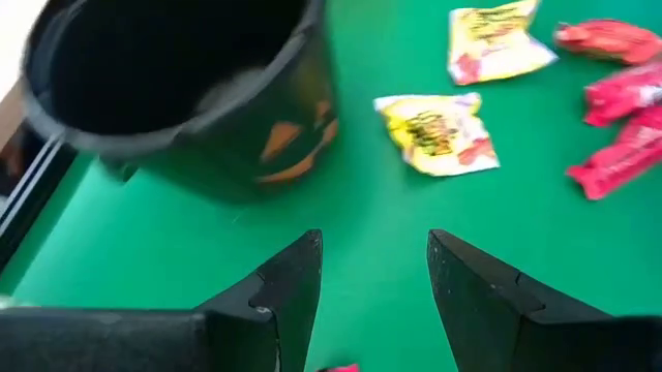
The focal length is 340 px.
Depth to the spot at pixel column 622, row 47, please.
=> 25 cm.
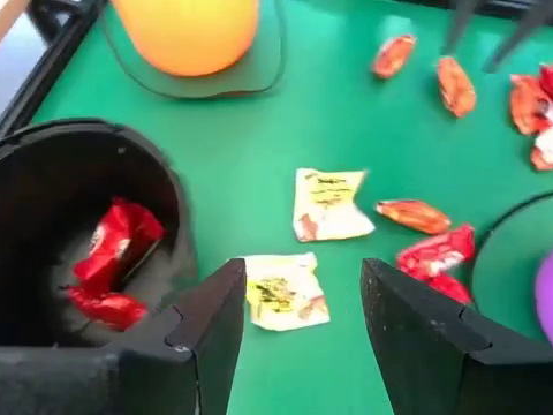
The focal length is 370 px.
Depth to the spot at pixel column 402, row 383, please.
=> 8 cm.
